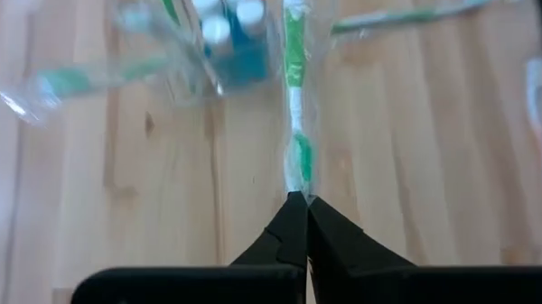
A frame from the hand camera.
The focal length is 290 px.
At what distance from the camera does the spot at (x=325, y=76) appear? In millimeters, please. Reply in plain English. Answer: The spot at (x=325, y=76) sits 322 mm from the camera.
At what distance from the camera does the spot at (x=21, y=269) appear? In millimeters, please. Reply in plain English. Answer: The spot at (x=21, y=269) sits 294 mm from the camera.
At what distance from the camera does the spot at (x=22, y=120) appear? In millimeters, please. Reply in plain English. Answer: The spot at (x=22, y=120) sits 328 mm from the camera.
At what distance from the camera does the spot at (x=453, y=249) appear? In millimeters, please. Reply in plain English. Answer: The spot at (x=453, y=249) sits 279 mm from the camera.
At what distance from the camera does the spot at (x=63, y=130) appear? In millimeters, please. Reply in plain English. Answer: The spot at (x=63, y=130) sits 323 mm from the camera.
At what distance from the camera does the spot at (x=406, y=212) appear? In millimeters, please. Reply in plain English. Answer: The spot at (x=406, y=212) sits 289 mm from the camera.
